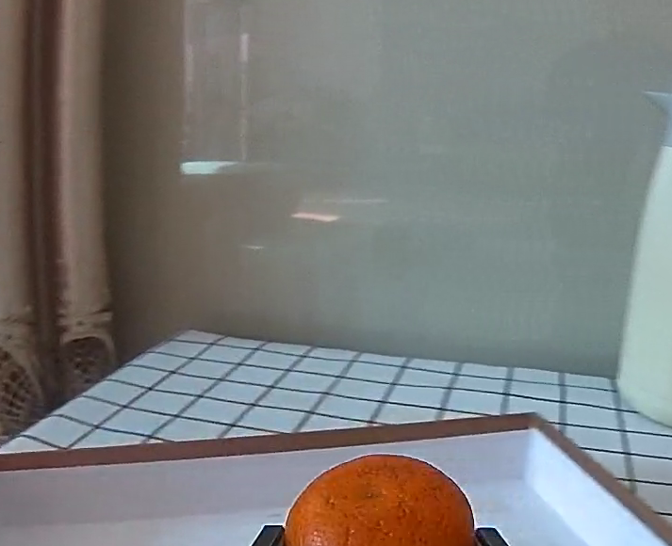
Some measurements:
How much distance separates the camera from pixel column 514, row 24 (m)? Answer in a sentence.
In this image, the depth of pixel column 514, row 24 is roughly 0.61 m.
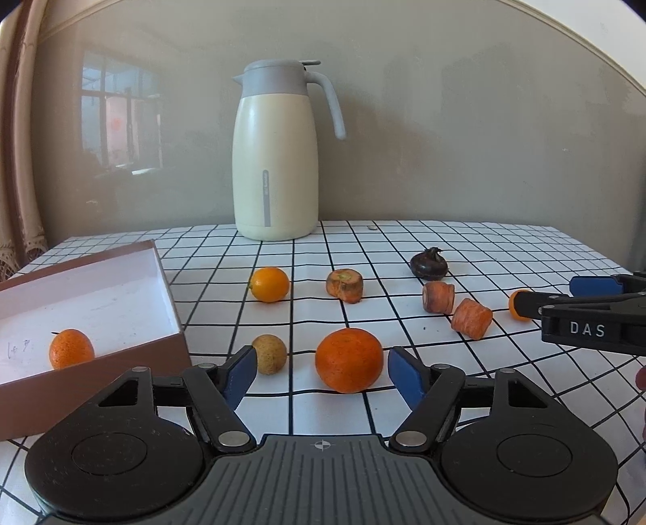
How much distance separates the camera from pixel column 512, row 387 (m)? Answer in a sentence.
In this image, the depth of pixel column 512, row 387 is roughly 0.08 m.
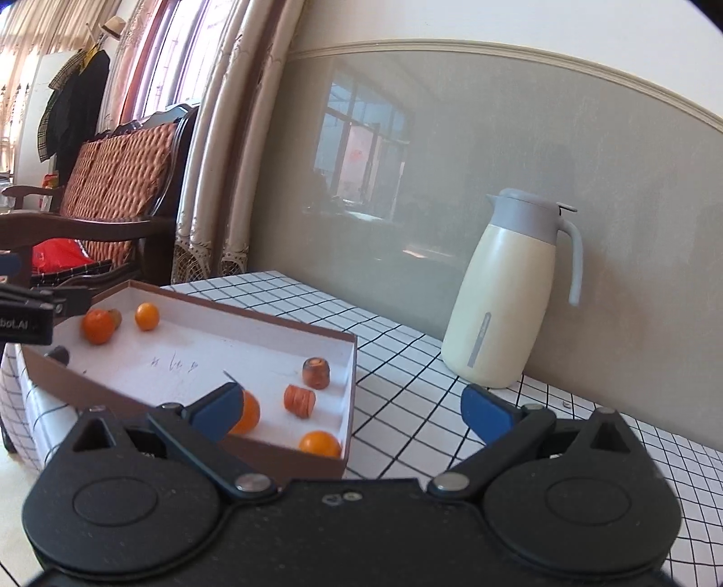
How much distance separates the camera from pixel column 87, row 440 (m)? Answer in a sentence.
In this image, the depth of pixel column 87, row 440 is roughly 0.06 m.
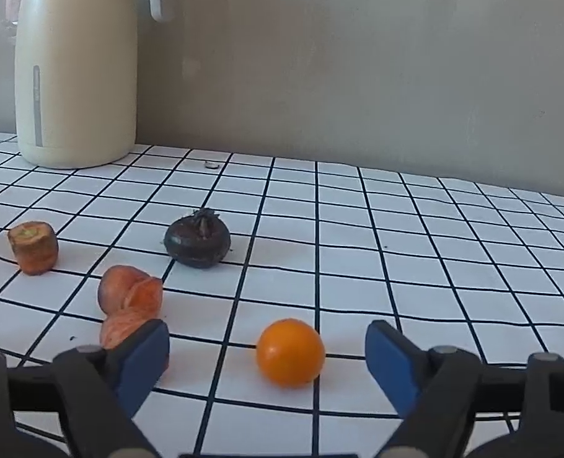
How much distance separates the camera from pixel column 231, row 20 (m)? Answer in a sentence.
In this image, the depth of pixel column 231, row 20 is roughly 0.49 m.
